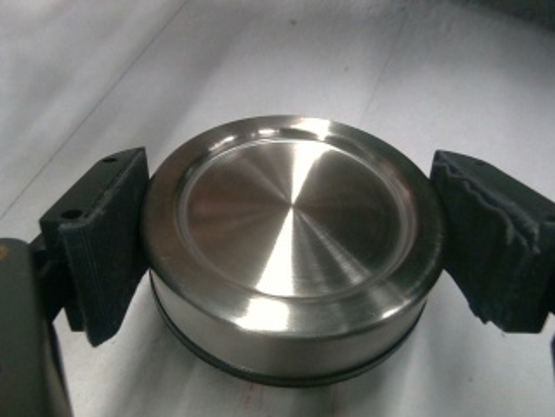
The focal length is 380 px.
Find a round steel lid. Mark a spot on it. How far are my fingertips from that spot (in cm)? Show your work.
Where the fingertips would meet: pixel (282, 192), depth ≈ 10.8 cm
Round steel lid: pixel (293, 226), depth ≈ 9.1 cm
Ahead = object depth - fingertip depth = 9.1 - 10.8 = -1.7 cm
Right of the fingertips ≈ 0.2 cm
Down from the fingertips ≈ 0.9 cm
Total distance = √(ahead² + right² + down²) = √((-1.7)² + 0.2² + 0.9²) = 1.9 cm
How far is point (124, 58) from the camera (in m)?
0.153
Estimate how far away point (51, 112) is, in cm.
13.9
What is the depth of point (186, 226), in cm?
9.0
